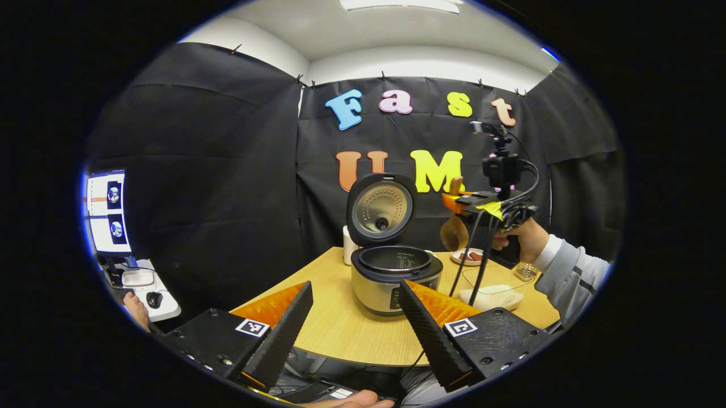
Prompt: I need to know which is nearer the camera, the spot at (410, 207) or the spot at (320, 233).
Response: the spot at (410, 207)

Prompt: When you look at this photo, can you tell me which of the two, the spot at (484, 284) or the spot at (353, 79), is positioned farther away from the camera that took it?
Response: the spot at (353, 79)

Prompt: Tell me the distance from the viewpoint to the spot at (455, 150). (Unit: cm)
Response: 96.4 centimeters

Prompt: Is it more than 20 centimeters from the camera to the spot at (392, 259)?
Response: yep

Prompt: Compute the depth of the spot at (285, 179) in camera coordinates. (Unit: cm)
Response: 100.7 centimeters

